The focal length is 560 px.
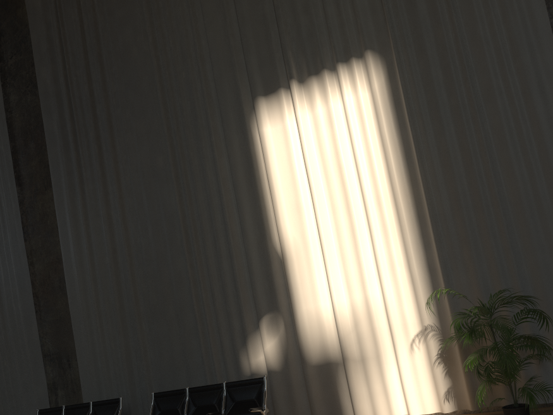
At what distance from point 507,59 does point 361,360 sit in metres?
3.75

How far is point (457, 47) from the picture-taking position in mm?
6506

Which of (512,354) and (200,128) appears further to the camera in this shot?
(200,128)

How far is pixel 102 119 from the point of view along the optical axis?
9219 millimetres

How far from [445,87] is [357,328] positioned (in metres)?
2.97

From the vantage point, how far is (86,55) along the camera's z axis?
949 centimetres

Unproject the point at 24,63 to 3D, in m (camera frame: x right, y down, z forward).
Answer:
(-4.55, -2.56, 10.51)

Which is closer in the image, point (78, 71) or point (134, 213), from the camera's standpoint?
point (134, 213)

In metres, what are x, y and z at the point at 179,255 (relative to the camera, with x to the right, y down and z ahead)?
(-1.42, 0.71, 8.16)

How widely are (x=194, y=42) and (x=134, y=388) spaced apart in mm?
5224

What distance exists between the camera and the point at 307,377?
22.5 feet

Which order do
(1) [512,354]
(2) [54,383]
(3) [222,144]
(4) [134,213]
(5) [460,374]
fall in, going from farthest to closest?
(2) [54,383]
(4) [134,213]
(3) [222,144]
(5) [460,374]
(1) [512,354]

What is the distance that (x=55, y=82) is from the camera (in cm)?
981

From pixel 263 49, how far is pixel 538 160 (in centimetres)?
381

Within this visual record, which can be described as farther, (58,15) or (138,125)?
(58,15)

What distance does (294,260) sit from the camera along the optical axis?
7205mm

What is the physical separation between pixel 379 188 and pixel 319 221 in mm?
849

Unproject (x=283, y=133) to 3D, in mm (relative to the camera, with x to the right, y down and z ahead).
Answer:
(92, -953, 7505)

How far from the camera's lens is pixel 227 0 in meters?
8.17

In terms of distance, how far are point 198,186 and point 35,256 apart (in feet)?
12.7

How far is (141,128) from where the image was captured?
874 cm

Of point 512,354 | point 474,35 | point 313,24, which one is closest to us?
point 512,354

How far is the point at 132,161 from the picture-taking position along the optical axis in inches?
345
